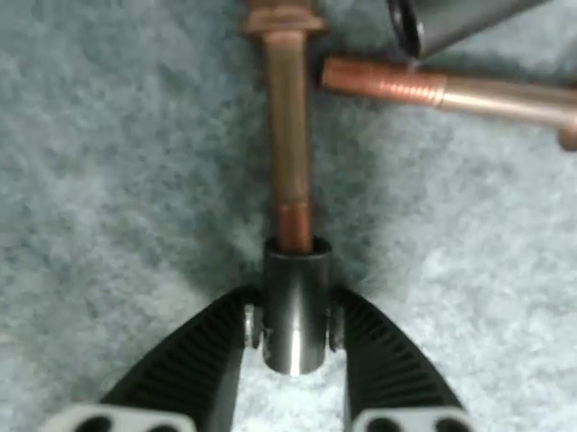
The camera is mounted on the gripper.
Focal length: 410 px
Between the spare sleeve @ 451,18 and the black sleeve @ 297,271, the distance is 6.8 centimetres.
Measured from the camera, the spare sleeve @ 451,18 is 8.9 centimetres away.
distance from the surface at 56,289 to the surface at 369,372 is roughly 10.5 centimetres
The z-distance from the camera to the black sleeve @ 297,271 is 10.3 centimetres.
The actual distance between the surface at 499,205 and the surface at 524,275 is close to 2.6 centimetres.
